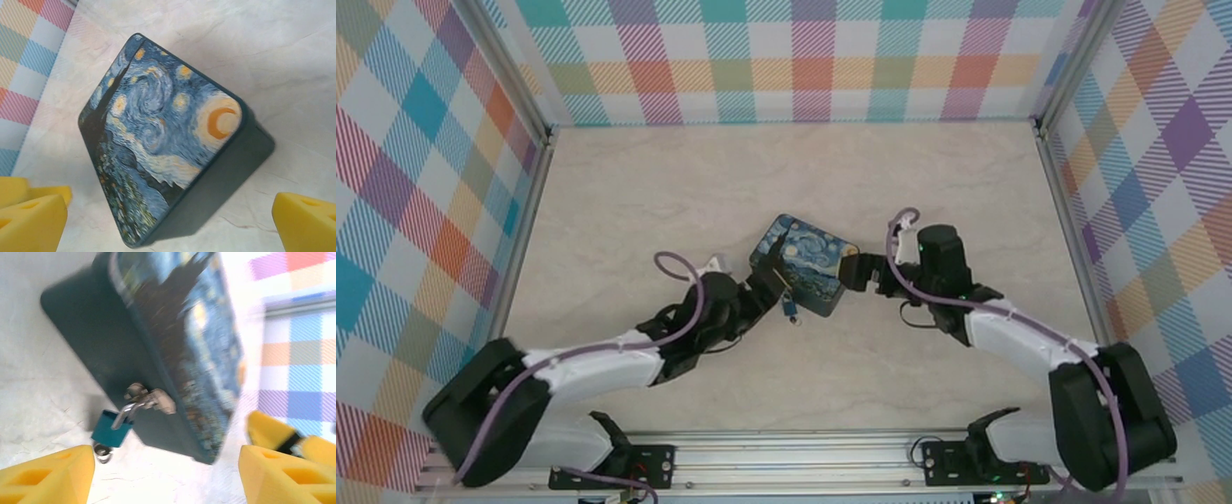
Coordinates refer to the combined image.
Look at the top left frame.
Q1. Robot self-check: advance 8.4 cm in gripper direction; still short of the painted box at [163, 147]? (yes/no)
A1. No

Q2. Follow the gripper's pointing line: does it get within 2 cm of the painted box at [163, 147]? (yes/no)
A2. Yes

